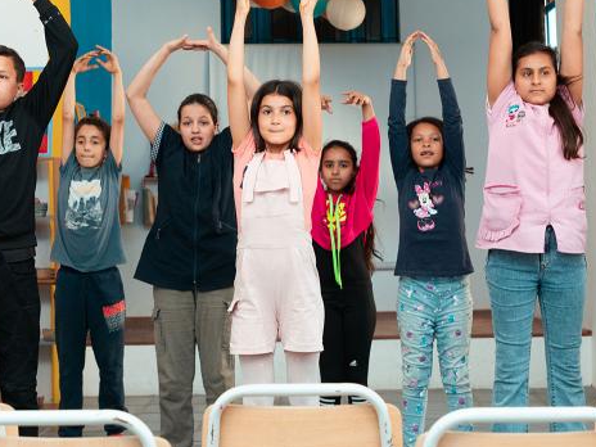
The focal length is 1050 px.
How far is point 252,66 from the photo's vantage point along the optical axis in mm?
9059

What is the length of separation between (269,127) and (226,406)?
1451 millimetres

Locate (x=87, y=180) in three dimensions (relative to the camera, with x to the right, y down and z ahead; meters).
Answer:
(-0.81, -0.17, 4.00)

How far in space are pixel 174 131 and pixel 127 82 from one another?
522cm

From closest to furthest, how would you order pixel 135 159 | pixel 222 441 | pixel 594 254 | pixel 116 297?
pixel 222 441 < pixel 116 297 < pixel 594 254 < pixel 135 159

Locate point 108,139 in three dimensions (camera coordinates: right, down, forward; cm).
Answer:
(-75, -33, 409)

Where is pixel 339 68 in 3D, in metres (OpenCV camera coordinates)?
(0.36, -1.35, 9.07)

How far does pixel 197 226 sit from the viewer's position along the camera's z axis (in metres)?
3.69

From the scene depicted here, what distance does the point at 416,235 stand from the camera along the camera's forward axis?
371 cm

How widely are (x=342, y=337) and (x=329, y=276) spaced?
24 centimetres

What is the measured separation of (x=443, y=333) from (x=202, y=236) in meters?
0.91

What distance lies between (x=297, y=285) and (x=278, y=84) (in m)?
0.62

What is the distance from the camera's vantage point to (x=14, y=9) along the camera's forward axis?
5877mm

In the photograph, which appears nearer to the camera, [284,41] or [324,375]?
[324,375]

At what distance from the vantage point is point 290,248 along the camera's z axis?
3.21 m

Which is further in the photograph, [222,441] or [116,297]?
[116,297]

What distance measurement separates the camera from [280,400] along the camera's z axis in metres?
4.60

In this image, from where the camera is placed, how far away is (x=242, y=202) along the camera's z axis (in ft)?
10.7

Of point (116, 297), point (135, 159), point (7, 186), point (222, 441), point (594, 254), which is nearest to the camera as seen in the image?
point (222, 441)

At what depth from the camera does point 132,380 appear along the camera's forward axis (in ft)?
20.7

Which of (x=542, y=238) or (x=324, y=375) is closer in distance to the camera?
(x=542, y=238)

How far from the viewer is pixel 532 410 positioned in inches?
68.5

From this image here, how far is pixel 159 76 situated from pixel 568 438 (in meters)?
7.74
